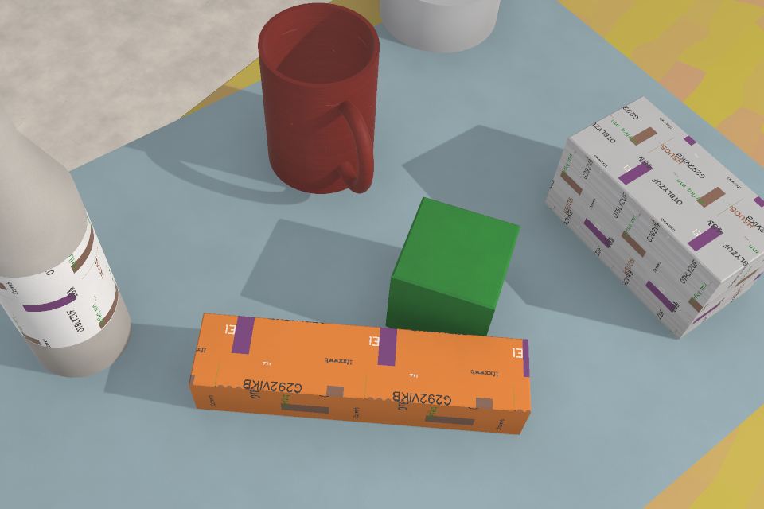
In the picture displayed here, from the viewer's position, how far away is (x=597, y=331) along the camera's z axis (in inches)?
21.34

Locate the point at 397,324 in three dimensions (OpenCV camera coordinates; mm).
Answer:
(10, 44, 528)

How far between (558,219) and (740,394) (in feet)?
0.539

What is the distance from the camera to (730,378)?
20.78 inches

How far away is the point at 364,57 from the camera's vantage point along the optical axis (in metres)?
0.560

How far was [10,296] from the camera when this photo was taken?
0.427 metres

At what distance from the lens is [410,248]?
495 mm

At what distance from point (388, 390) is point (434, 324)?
5.9cm

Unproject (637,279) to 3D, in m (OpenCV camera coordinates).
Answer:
(0.167, 0.016, 0.548)

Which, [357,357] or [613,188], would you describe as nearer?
[357,357]

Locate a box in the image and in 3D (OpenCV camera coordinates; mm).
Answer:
(361,374), at (-12, 68, 478)

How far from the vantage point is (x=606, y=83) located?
26.27 inches

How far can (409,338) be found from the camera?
0.492 m

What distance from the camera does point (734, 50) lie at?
69.6 centimetres

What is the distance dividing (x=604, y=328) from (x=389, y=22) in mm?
306

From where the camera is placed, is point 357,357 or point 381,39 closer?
point 357,357

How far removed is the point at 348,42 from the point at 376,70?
0.048m

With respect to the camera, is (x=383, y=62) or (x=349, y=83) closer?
(x=349, y=83)
